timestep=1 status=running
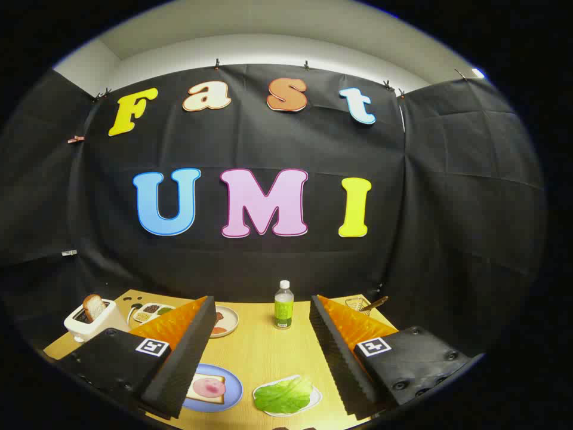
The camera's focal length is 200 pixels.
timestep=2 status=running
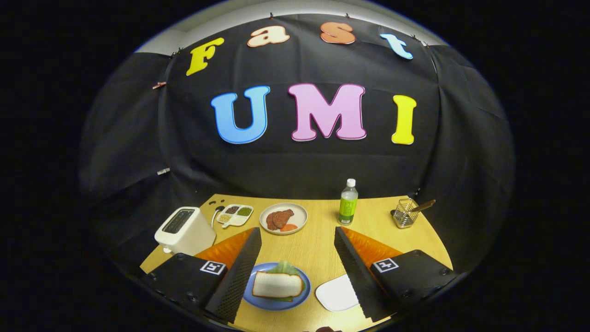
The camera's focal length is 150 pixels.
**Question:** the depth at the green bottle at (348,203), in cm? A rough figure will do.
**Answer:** 50 centimeters

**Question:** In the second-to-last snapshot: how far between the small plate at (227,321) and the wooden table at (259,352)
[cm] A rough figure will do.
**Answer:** 21 centimeters

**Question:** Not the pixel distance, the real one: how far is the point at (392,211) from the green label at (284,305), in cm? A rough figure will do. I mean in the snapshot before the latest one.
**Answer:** 76 centimeters

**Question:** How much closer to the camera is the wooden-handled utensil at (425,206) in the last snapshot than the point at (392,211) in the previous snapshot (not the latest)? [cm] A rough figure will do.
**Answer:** 52 centimeters

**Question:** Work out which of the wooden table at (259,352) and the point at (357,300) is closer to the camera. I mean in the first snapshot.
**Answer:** the wooden table at (259,352)

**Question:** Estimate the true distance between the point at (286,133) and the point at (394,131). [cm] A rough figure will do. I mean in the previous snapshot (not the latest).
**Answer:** 65 centimeters

